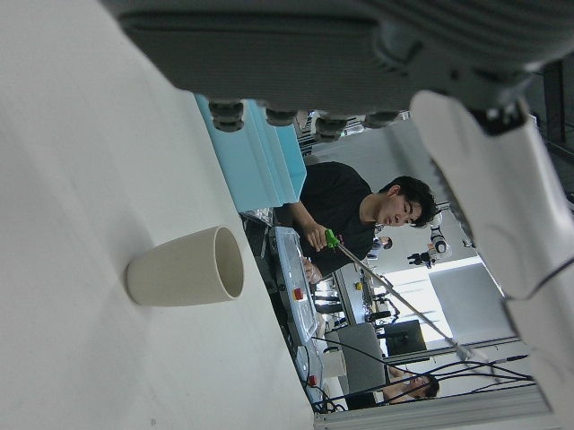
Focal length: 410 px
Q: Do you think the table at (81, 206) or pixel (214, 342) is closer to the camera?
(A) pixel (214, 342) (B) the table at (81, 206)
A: (B) the table at (81, 206)
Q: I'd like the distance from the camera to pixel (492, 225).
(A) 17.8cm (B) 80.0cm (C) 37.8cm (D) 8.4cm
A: (D) 8.4cm
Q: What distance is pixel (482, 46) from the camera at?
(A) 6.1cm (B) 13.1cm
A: (A) 6.1cm
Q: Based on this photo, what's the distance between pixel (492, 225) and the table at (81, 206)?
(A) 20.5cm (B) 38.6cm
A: (B) 38.6cm
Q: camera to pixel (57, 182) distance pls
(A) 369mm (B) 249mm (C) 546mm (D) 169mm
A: (A) 369mm
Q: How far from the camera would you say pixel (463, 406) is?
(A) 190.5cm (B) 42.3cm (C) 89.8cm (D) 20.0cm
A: (C) 89.8cm
